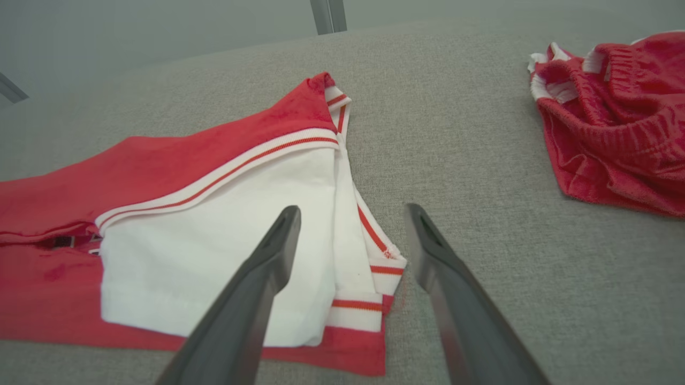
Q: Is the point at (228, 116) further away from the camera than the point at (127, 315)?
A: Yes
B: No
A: A
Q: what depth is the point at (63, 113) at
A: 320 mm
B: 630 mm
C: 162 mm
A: A
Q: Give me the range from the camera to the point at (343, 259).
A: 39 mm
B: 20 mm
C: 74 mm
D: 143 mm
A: D
